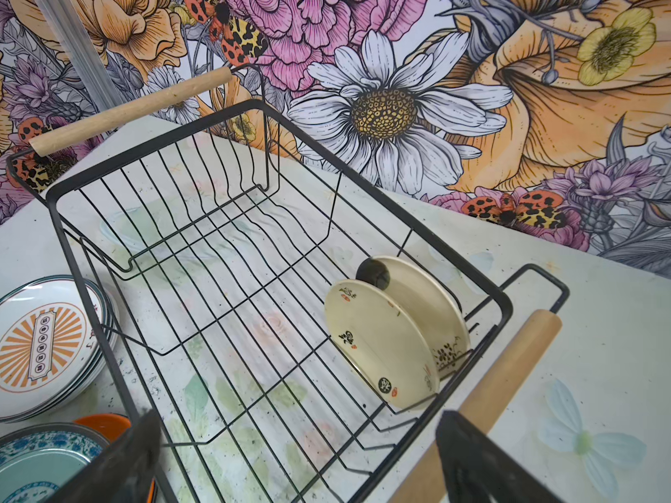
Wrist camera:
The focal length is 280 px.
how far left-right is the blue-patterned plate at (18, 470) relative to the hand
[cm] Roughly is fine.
29 to the left
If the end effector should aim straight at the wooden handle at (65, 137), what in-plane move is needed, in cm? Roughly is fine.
26 to the left, 7 up
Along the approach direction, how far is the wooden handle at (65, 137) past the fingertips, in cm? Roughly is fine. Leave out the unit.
29
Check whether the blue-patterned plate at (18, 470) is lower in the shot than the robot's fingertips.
yes
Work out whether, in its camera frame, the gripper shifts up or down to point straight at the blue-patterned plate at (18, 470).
down
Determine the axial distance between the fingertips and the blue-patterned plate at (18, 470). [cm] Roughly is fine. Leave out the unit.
11
